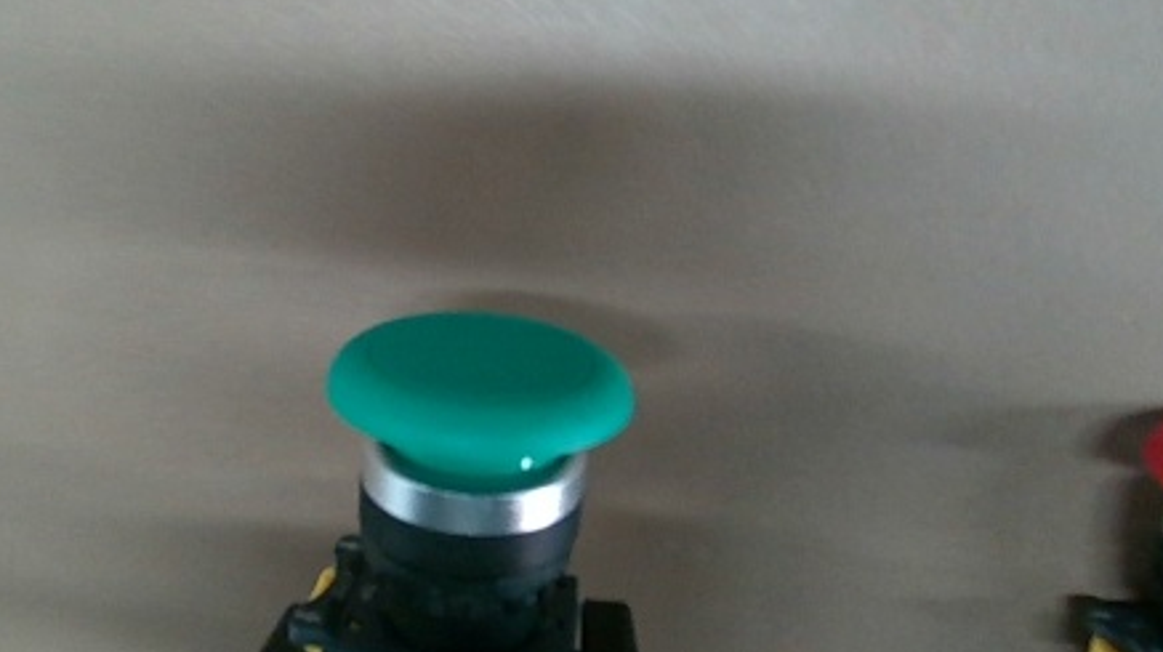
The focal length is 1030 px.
Ignore everything else; how wide is the green-capped button, in meters? Round it. Digits only.
Answer: 0.04
